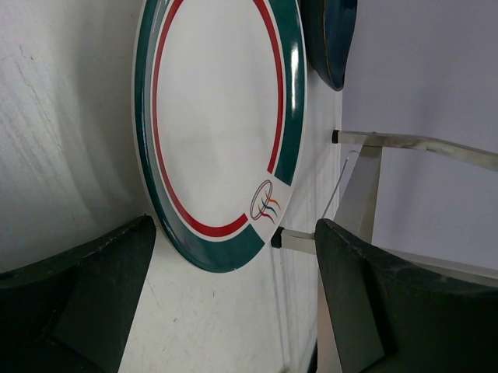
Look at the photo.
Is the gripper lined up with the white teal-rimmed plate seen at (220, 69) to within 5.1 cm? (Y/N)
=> Y
